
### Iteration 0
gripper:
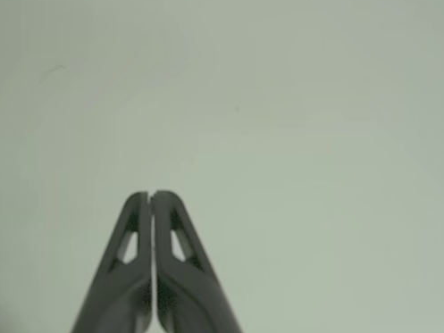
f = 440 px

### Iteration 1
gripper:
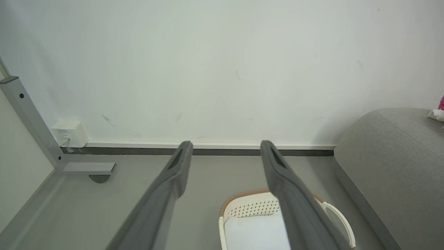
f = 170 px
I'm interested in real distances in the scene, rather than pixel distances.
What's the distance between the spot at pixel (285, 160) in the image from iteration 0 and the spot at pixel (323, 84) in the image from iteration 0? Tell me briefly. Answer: About 4.7 inches, straight-line.
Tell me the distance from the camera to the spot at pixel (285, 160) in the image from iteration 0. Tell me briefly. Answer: Approximately 25.5 inches.
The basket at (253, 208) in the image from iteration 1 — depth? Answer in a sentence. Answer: The basket at (253, 208) in the image from iteration 1 sits about 19.3 inches away.
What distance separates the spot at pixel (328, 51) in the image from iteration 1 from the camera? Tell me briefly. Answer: Roughly 21.5 inches.
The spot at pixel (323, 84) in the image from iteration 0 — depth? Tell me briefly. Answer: Roughly 23.5 inches from the viewpoint.
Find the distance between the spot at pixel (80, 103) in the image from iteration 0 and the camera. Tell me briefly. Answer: I'd estimate 22.0 inches.
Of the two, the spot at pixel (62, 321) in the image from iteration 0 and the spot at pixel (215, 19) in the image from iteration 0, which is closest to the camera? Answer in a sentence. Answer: The closer one is the spot at pixel (215, 19) in the image from iteration 0.
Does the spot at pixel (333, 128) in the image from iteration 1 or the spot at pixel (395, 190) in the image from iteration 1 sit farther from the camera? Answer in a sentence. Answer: My answer is the spot at pixel (333, 128) in the image from iteration 1.
